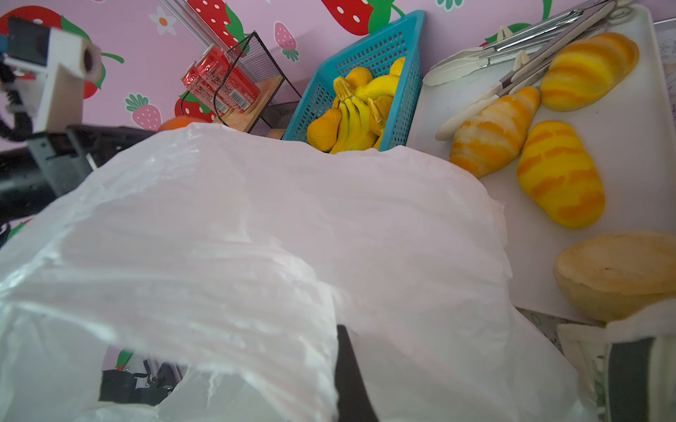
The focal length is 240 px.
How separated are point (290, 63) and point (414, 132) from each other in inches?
17.46

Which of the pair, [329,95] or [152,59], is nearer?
[329,95]

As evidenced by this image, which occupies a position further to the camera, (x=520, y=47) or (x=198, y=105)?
(x=198, y=105)

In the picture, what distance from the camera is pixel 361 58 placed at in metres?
0.508

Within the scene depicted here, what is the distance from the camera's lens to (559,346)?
205mm

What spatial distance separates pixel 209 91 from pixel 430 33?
1.594 feet

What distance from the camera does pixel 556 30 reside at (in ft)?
1.052

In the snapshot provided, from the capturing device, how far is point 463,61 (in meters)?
0.396

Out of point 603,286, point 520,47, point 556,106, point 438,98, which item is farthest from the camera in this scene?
point 438,98

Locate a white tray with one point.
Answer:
(622,164)

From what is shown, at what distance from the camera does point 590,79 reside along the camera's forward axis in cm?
26.1

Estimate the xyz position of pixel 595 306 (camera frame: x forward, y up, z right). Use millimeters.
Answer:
(172, -69, 191)

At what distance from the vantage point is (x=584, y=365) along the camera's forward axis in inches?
7.17

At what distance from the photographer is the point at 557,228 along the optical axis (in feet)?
0.789

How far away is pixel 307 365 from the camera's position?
0.277ft

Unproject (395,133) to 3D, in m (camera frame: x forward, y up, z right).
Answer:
(0.347, 0.099, 0.089)

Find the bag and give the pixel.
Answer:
(256, 238)

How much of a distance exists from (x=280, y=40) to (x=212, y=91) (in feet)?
0.709

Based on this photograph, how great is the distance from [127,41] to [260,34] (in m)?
0.330
